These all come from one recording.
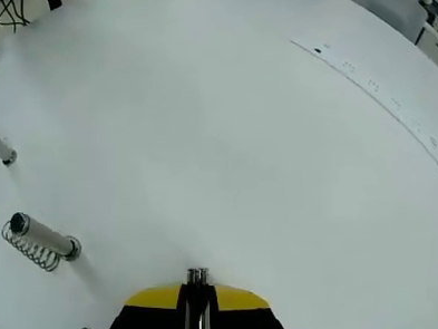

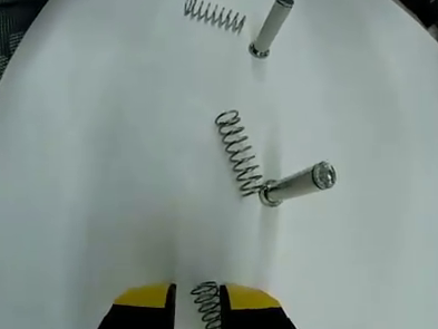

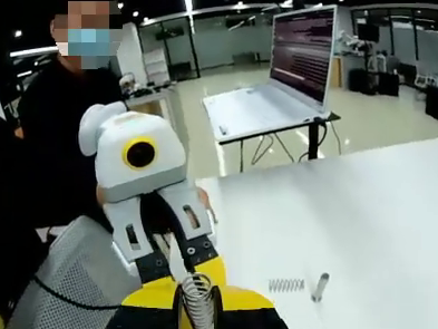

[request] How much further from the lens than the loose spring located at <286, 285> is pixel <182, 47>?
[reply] 5149 mm behind.
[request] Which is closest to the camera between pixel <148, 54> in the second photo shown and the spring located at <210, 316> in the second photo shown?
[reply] The spring located at <210, 316> in the second photo shown, by the look of it.
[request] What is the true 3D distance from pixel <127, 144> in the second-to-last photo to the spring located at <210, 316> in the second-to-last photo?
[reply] Close to 118 mm.
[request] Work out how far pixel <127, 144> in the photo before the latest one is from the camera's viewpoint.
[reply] Roughly 137 mm from the viewpoint.
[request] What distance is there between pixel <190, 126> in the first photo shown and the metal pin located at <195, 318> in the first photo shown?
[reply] Looks like 142 mm.
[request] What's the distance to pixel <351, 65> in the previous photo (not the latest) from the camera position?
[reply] Looks like 205 mm.
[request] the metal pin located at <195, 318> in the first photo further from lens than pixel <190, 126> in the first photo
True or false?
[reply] False.
